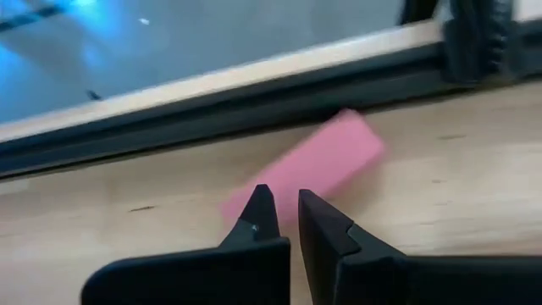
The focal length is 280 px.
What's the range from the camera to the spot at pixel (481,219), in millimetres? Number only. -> 114
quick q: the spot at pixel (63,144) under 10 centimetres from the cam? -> No.
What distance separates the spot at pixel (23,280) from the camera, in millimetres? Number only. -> 165
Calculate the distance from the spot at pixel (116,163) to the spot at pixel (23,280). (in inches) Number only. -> 3.5
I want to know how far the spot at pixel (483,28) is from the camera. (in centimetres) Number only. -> 10.1
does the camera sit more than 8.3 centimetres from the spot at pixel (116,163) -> Yes.
